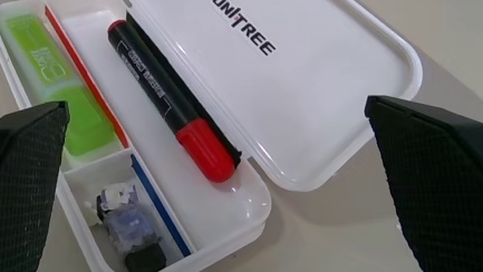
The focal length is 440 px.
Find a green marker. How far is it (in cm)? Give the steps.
Location: (47, 73)
Edge pixels: (33, 95), (72, 69)
Size in the image = √((72 - 33)² + (95 - 69)²) = 47 px
True size ≈ 2.6 cm
Distance from the camera = focal length · true size / size in the image = 440 · 2.6 / 47 = 24.3 cm
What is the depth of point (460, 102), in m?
0.305
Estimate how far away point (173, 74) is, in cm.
26.1
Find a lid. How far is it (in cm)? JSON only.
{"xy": [277, 51], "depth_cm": 25.1}
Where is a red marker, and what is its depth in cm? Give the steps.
Location: (193, 132)
Edge pixels: (158, 109), (181, 93)
Size in the image = √((181 - 158)² + (109 - 93)²) = 28 px
True size ≈ 1.6 cm
Distance from the camera = focal length · true size / size in the image = 440 · 1.6 / 28 = 25.1 cm
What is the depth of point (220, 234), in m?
0.206
